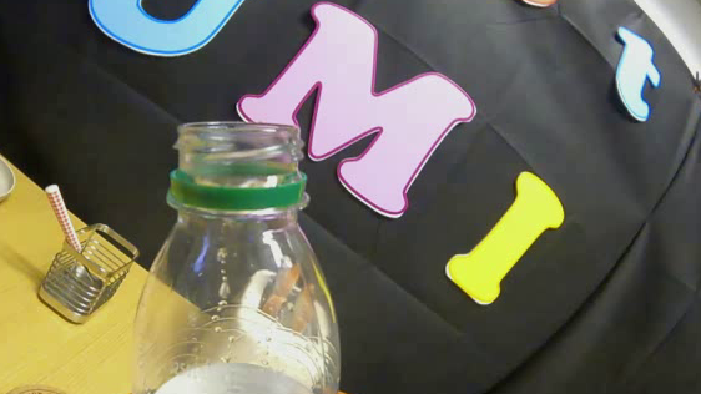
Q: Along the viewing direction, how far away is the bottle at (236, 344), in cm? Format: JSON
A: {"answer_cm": 8.5}
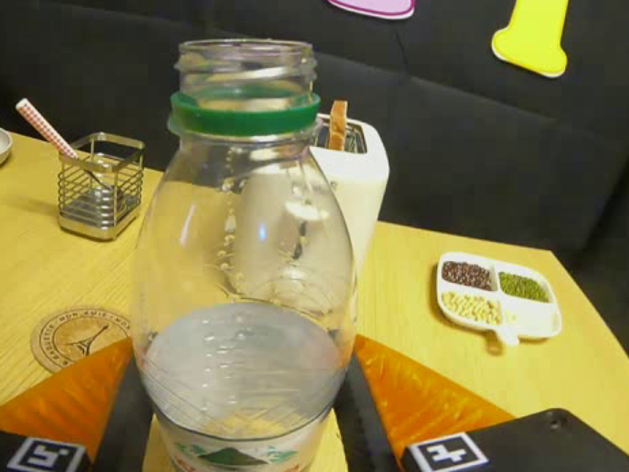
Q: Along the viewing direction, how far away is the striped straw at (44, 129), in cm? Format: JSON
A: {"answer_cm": 38.9}
